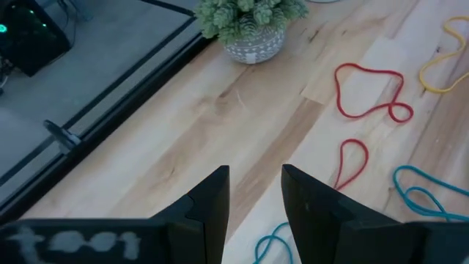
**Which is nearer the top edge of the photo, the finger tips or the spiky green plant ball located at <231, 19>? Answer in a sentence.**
The spiky green plant ball located at <231, 19> is nearer the top of the photo than the finger tips.

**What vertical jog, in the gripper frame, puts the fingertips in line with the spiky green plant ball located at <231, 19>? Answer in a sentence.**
The up/down offset of the spiky green plant ball located at <231, 19> from the tool axis, in the gripper's frame, is 3.4 inches up.

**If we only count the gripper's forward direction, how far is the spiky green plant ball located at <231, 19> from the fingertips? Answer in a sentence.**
The forward distance from the fingertips along the gripper's pointing direction to the spiky green plant ball located at <231, 19> is 8.1 inches.

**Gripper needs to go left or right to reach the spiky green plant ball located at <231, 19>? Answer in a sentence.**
To line up with the spiky green plant ball located at <231, 19>, the gripper must shift left.

